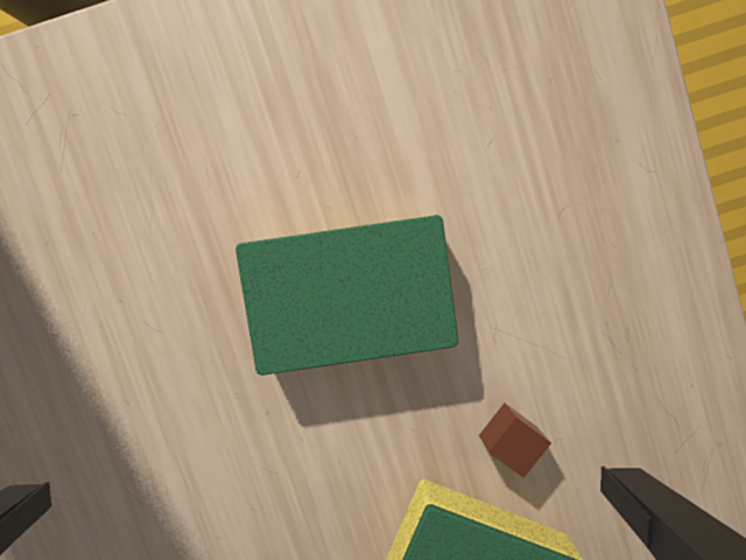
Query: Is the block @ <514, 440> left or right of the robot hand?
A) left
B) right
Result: B
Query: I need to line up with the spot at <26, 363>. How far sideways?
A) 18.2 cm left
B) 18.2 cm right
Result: A
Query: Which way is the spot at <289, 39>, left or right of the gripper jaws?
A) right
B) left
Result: B
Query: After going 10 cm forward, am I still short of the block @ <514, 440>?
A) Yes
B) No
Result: A
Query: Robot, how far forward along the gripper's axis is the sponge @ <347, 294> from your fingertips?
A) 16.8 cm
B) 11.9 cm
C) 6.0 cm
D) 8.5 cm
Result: A
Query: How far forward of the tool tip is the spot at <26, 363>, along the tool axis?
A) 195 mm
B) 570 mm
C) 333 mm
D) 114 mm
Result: A
